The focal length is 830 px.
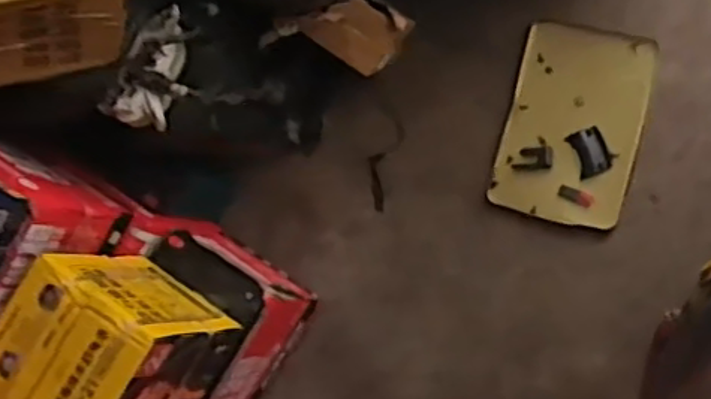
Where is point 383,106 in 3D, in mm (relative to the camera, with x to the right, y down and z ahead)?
(52, -148, 1359)

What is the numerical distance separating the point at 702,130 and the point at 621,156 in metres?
0.130

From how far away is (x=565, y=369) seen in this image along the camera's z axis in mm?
1263

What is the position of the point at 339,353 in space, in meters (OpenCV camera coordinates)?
(-0.020, 0.250, 1.378)

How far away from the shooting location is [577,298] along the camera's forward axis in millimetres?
1261

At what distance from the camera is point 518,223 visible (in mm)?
1305

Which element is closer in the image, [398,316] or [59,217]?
[59,217]

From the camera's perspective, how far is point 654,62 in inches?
49.39

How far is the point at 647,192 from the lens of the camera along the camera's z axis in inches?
48.58

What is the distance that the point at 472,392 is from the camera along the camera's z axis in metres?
1.298

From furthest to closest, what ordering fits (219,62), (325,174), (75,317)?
(325,174) > (219,62) > (75,317)

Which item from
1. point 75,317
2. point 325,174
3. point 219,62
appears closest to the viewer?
point 75,317

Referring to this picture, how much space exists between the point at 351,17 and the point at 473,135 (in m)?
0.261

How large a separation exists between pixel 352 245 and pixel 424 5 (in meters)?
0.397

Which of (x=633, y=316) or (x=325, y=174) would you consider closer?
(x=633, y=316)

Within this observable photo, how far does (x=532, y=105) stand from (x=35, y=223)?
0.714 meters

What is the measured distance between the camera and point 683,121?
3.969 ft

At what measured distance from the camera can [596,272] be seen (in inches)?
49.30

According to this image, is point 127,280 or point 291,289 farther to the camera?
point 291,289

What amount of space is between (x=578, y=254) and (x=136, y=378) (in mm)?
643

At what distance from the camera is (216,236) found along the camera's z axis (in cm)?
138.4

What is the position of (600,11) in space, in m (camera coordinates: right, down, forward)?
(0.390, -0.301, 1.283)

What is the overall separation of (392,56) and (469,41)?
0.124 metres
